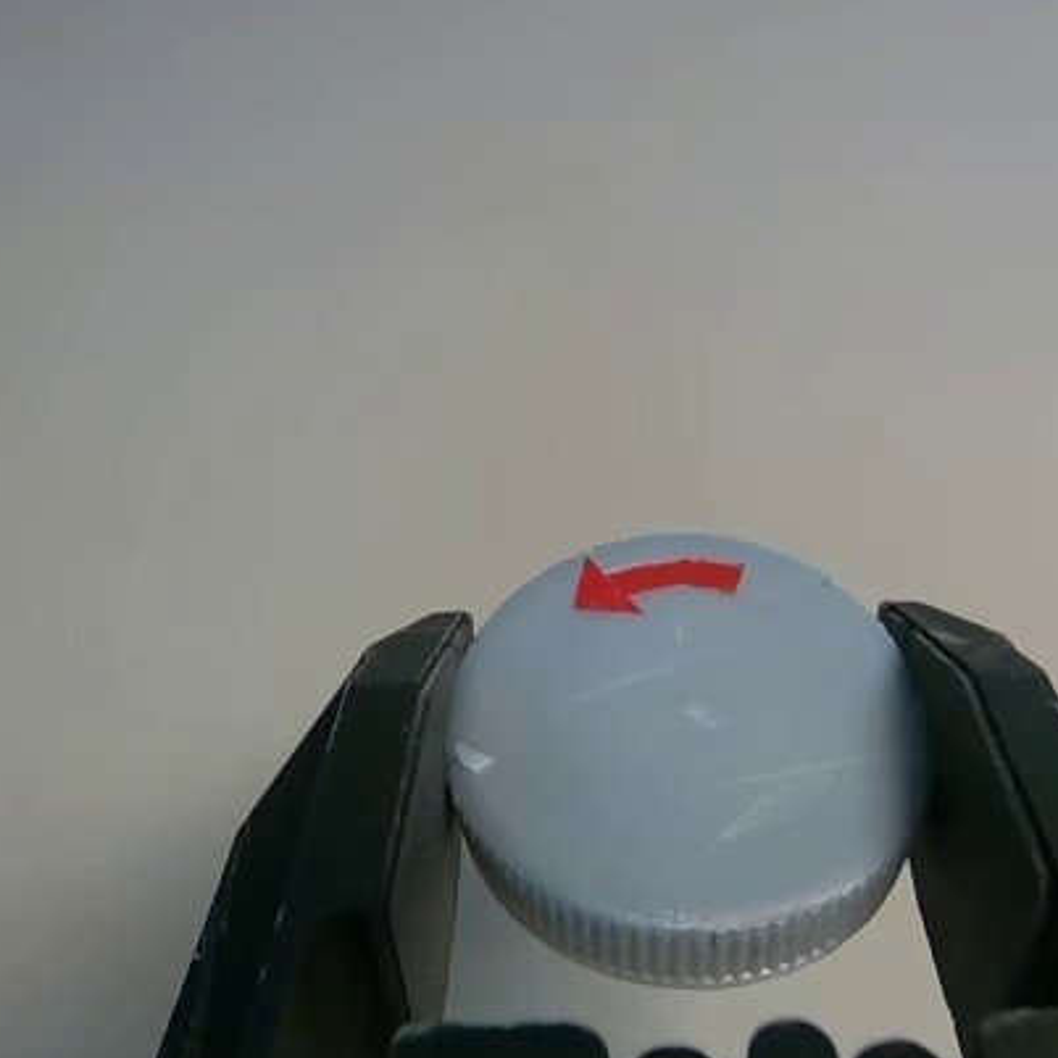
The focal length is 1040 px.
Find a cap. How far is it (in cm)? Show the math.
Location: (690, 756)
Edge pixels: (453, 761), (919, 761)
Apparent span = 919 − 453 = 466 px
Physical span ≈ 4.8 cm
Depth = focal length × physical span ÷ apparent span = 1040 × 4.8 ÷ 466 = 10.7 cm
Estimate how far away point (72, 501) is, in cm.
31.5
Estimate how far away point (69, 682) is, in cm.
26.0
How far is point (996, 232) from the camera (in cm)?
39.0
